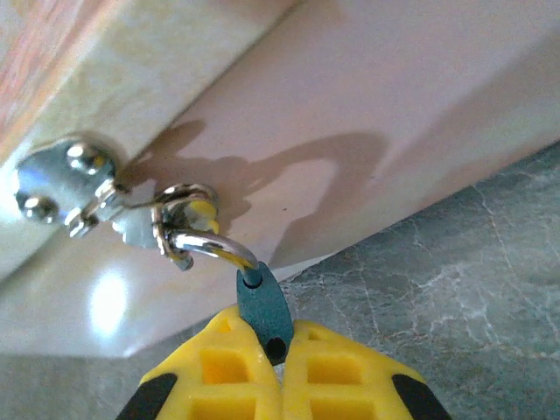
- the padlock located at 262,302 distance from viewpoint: 8.3 centimetres
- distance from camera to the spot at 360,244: 12.7 centimetres
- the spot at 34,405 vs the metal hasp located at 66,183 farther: The spot at 34,405
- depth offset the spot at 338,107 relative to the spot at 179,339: -10.5 centimetres
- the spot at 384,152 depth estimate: 8.3 centimetres
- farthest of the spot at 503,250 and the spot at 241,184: The spot at 503,250
